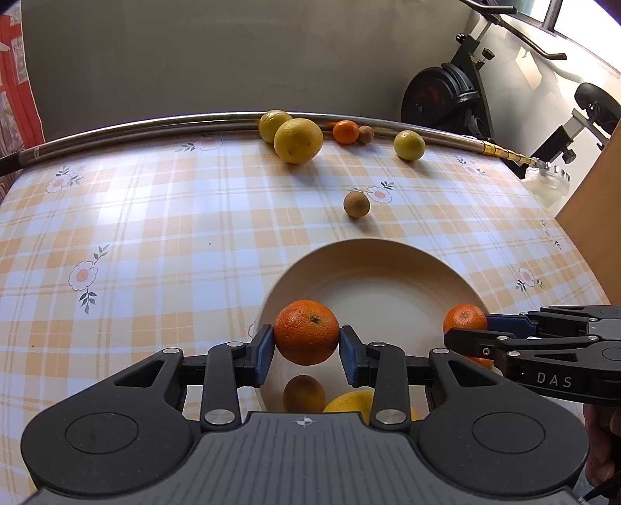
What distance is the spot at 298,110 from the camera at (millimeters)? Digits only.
1338
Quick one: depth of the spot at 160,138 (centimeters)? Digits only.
34.3
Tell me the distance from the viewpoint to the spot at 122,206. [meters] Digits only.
0.257
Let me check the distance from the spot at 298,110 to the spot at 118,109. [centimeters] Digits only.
91.6
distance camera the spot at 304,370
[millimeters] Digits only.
188
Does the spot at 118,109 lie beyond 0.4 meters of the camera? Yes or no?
Yes.
